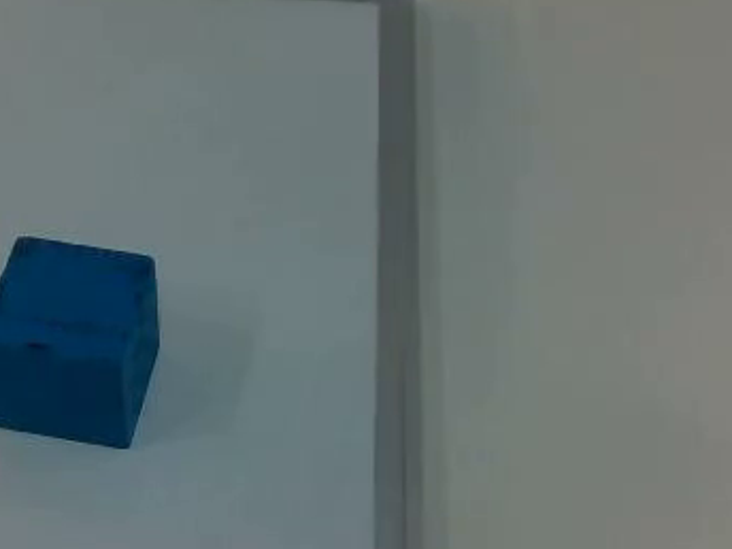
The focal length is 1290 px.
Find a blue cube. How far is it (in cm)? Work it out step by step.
Position in the image: (71, 341)
Edges: (51, 437), (85, 244)
Span in the image = sqrt((85 - 51)^2 + (437 - 244)^2) = 196 px
Physical span: about 7.0 cm
Distance = focal length * physical span / span in the image = 1290 * 7.0 / 196 = 46.1 cm
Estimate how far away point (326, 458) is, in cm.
45.8
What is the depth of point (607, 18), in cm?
62.9
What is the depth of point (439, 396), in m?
0.481
